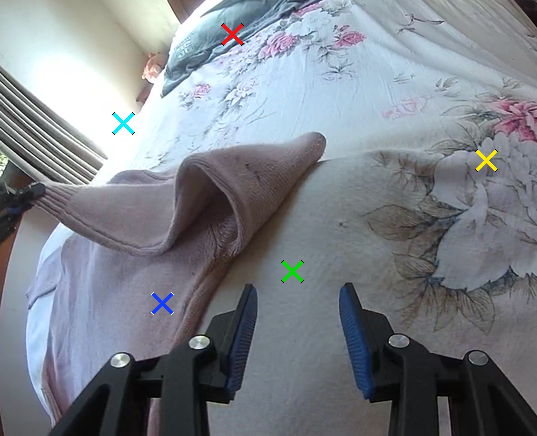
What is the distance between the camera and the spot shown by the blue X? 20.6 centimetres
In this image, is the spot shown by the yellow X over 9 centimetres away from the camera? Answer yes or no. yes
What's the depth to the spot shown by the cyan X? 158.7 centimetres
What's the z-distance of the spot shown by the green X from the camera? 17.8 centimetres
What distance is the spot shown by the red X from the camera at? 91.0 centimetres
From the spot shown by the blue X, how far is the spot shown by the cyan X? 180.3 centimetres
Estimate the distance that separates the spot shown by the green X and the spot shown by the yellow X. 17.8 centimetres
